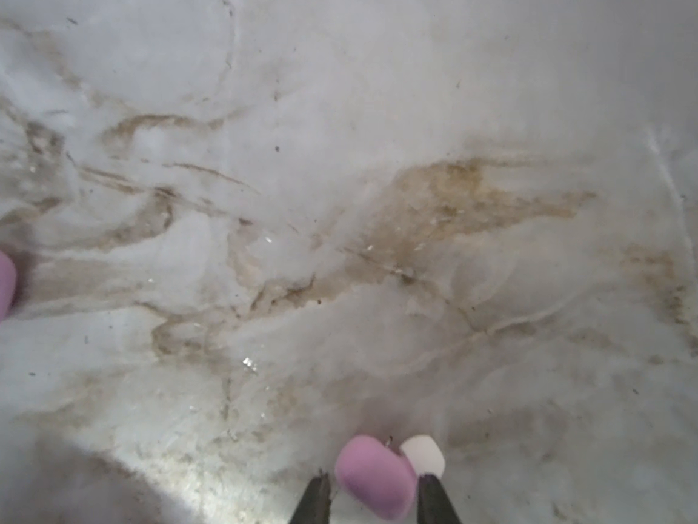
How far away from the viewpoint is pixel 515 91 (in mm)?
112

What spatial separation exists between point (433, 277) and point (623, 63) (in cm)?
7.8

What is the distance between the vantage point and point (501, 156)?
0.366 feet

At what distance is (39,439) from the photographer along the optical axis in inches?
4.57

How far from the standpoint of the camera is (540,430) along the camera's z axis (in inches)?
4.33

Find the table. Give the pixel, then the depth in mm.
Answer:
[494,95], 112 mm

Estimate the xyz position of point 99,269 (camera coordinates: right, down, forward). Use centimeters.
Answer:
(-6.7, 0.2, 11.6)

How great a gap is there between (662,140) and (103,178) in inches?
6.12

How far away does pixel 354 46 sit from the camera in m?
0.11

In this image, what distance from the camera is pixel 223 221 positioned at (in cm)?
11.5

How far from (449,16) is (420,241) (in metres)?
0.06

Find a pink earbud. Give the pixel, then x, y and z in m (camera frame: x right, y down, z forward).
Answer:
[378, 486], at (0.008, 0.052, 0.100)

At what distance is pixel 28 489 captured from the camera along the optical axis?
11.6 cm

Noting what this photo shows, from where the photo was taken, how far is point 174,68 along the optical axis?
0.12 metres

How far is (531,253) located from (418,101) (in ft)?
0.17

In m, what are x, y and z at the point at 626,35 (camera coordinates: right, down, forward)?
(0.079, -0.060, 0.111)
